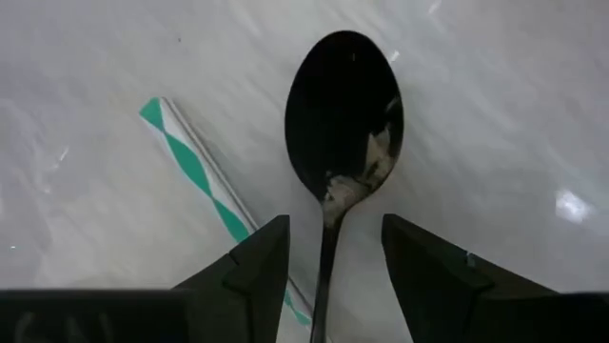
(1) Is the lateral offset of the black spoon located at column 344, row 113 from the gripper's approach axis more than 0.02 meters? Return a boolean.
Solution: true
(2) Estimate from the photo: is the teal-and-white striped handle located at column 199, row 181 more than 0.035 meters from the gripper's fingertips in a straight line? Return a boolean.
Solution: true
